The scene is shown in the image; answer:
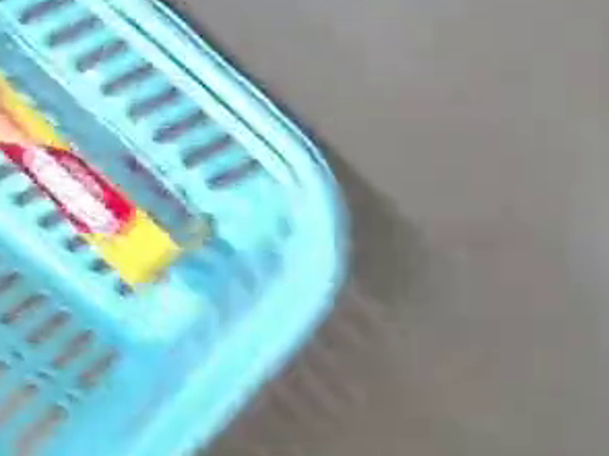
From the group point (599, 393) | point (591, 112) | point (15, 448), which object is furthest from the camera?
point (599, 393)

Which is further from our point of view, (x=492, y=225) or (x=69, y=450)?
(x=492, y=225)

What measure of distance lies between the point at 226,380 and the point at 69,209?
0.386ft

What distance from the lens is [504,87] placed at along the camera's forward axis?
1.545ft

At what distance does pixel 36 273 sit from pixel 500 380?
0.303 m

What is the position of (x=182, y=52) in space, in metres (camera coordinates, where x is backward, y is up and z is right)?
(-0.310, 0.068, -0.047)

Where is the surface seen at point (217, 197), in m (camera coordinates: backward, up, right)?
(-0.498, 0.019, -0.053)

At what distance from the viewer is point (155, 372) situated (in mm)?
516

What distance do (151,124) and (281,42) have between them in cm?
9.4

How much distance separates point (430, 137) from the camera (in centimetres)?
48.1

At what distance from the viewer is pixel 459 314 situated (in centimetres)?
50.1

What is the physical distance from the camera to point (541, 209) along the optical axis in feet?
1.584

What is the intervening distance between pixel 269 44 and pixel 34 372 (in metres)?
0.232

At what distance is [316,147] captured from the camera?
49.0cm

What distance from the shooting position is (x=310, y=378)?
51.9 cm

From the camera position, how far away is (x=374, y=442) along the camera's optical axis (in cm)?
52.3

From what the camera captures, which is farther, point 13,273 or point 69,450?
point 13,273

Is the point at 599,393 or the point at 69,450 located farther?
the point at 599,393

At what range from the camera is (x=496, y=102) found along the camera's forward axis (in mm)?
473

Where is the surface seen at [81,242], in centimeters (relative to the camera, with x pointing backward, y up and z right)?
(-51.4, -0.9, -14.1)

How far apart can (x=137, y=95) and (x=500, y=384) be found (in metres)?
0.290

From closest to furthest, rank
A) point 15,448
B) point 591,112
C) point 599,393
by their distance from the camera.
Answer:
point 15,448
point 591,112
point 599,393

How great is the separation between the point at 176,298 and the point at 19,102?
0.165 m
